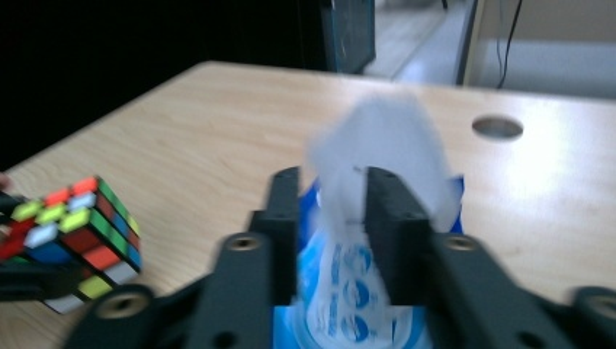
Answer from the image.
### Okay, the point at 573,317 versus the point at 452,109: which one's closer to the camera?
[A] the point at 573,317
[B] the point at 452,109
A

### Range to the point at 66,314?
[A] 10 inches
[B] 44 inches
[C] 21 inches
A

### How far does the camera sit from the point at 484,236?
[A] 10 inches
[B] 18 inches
A

